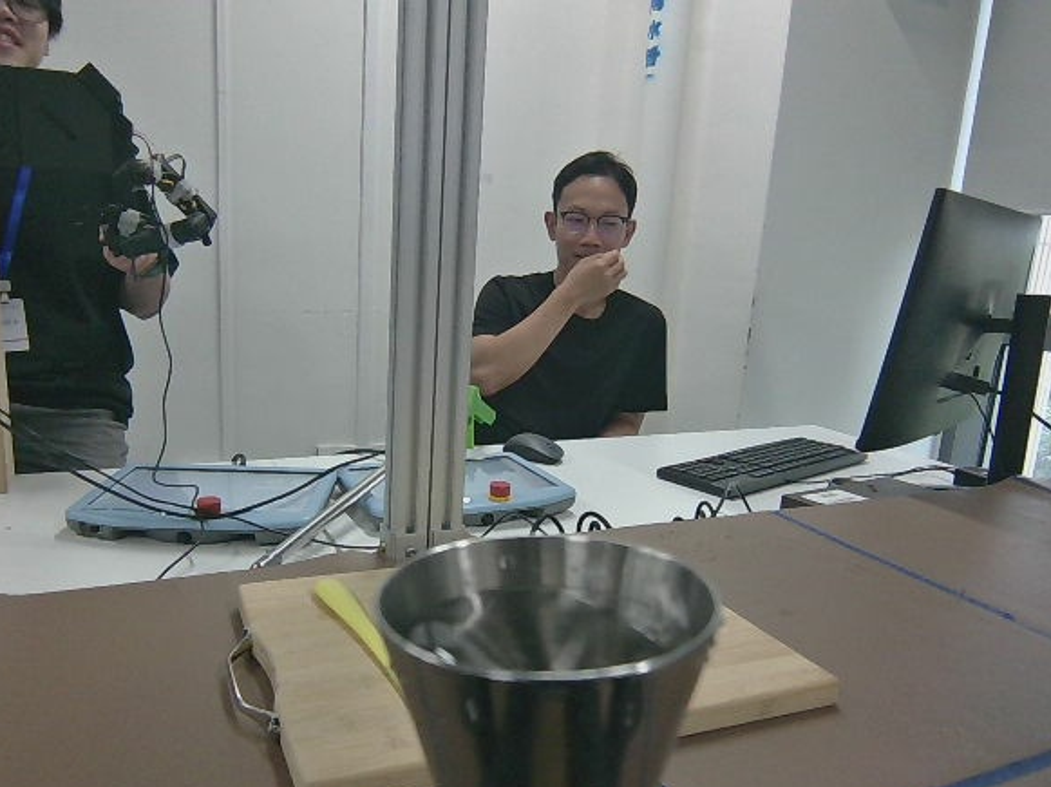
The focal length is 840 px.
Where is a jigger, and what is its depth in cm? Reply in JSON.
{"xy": [547, 704], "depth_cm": 9.7}
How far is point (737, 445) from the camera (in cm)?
159.8
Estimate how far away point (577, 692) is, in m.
0.096
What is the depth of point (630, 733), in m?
0.102
